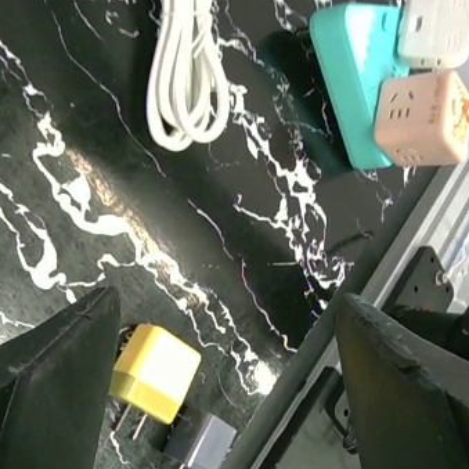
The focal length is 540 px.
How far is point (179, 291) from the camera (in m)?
0.349
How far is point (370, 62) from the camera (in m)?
0.418
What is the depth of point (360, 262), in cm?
47.4
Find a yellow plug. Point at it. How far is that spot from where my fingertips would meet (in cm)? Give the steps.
Where the fingertips would meet: pixel (227, 303), depth ≈ 14.9 cm
Yellow plug: pixel (154, 372), depth ≈ 30.3 cm
Forward = object depth - fingertip depth = 30.3 - 14.9 = 15.4 cm
Right of the fingertips ≈ -4.3 cm
Down from the fingertips ≈ 5.9 cm
Straight-line distance = √(forward² + right² + down²) = √(15.4² + (-4.3)² + 5.9²) = 17.0 cm
